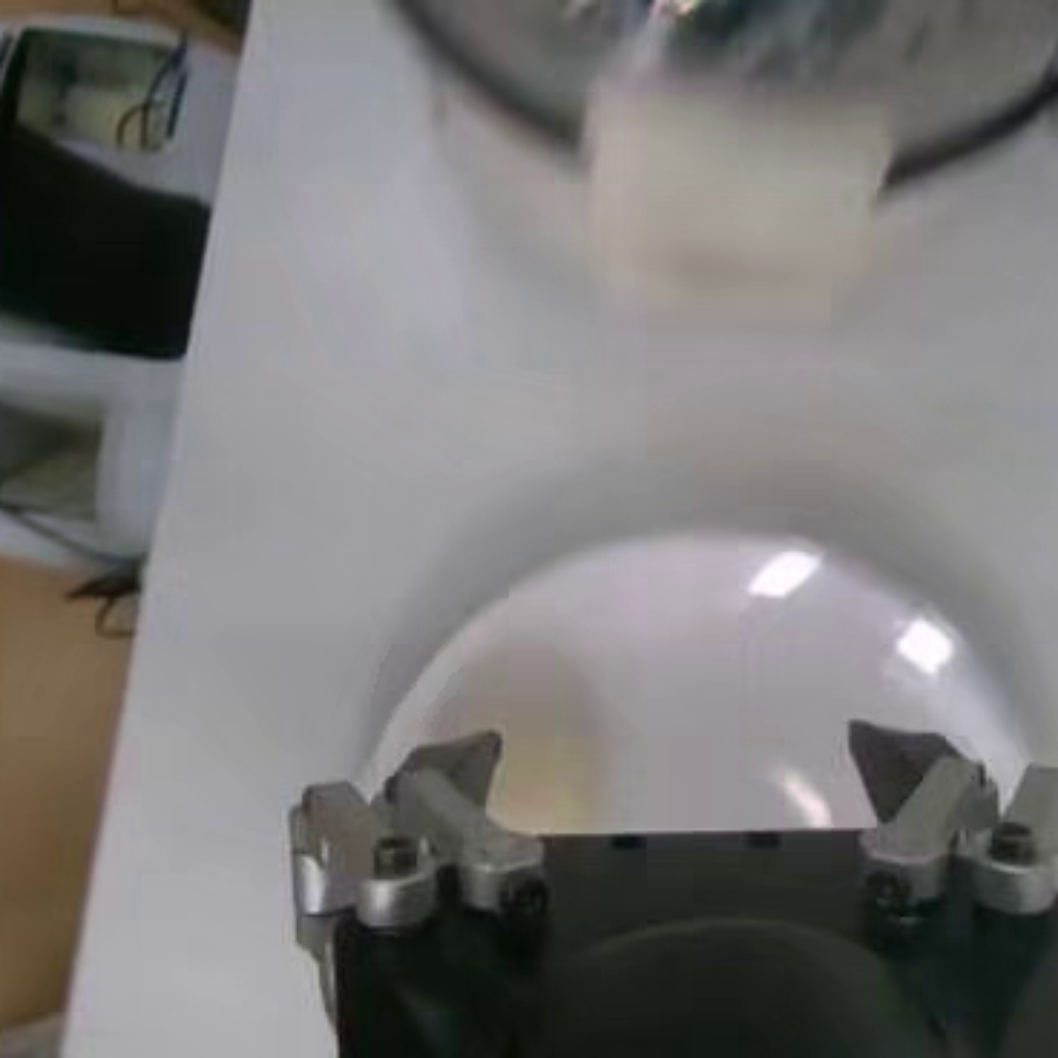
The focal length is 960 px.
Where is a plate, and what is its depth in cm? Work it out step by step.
Position in the image: (705, 616)
Edges: (416, 687), (988, 677)
Size in the image = sqrt((988 - 416)^2 + (687 - 677)^2) = 572 px
Actual size: about 26.0 cm
Depth = focal length * actual size / size in the image = 960 * 26.0 / 572 = 43.6 cm
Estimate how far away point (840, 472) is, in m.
0.463
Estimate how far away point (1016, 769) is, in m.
0.439
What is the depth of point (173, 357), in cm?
97.6
